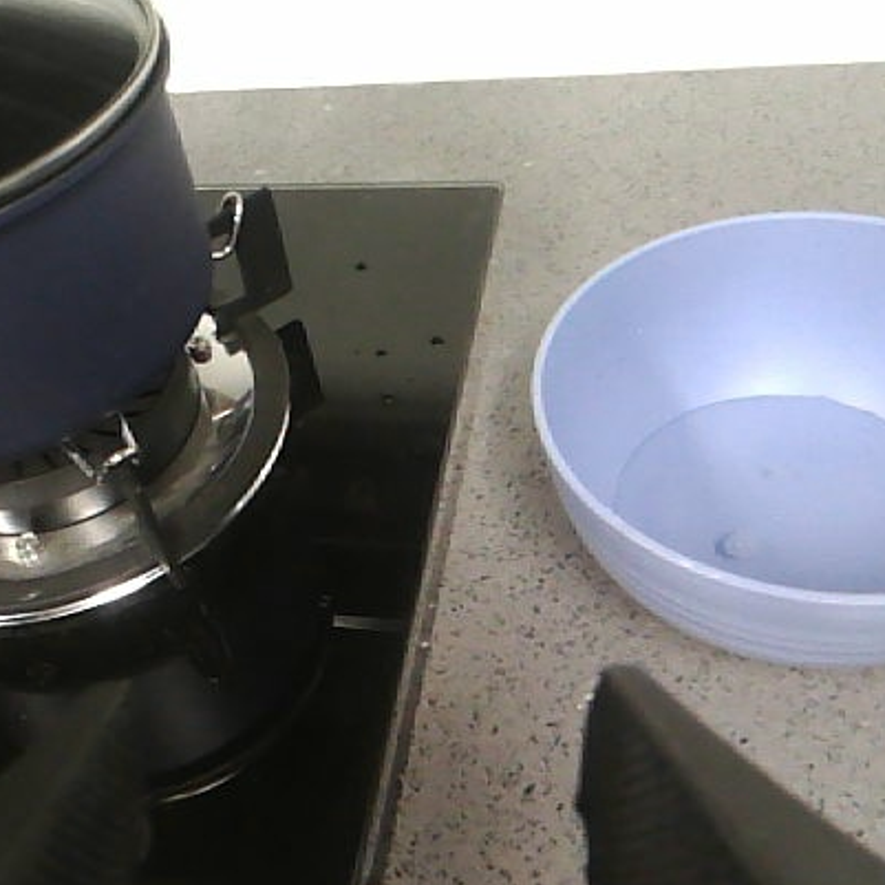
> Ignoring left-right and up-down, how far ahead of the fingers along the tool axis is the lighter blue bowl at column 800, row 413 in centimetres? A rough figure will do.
About 25 centimetres along the axis.
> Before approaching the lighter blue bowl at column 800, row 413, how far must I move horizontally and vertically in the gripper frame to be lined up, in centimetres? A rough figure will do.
Move the gripper 15 centimetres to the right and 4 centimetres down.
